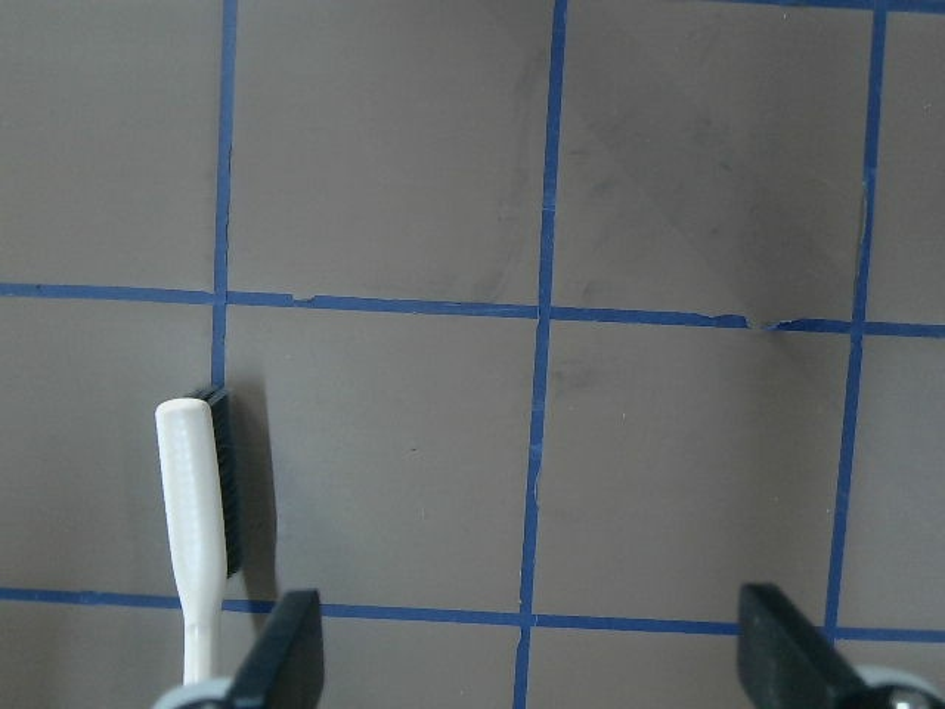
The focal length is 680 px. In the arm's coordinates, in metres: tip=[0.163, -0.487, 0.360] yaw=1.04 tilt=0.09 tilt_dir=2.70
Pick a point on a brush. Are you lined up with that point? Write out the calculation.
Brush: at (201, 501)
Spot straight below the gripper: (497, 427)
Offset right in the image ≈ -0.205 m
Offset up in the image ≈ -0.042 m
Image right, in the arm's axes = (cos(yaw), sin(yaw)) = (cos(1.04), sin(1.04)) = (0.506, 0.862)
Image up, in the arm's axes = (-sin(yaw), cos(yaw)) = (-0.862, 0.506)
Move = offset right × image right + offset up × image up = -0.205 × (0.506, 0.862) + (-0.042) × (-0.862, 0.506) = (-0.068, -0.198) m
Goal = tip + move = (0.163, -0.487) + (-0.068, -0.198) = (0.095, -0.685) m
Distance to move = √((-0.068)² + (-0.198)²) = 0.209 m
Lined up (within 0.02 m)? 0.209 ≥ 0.02, so no
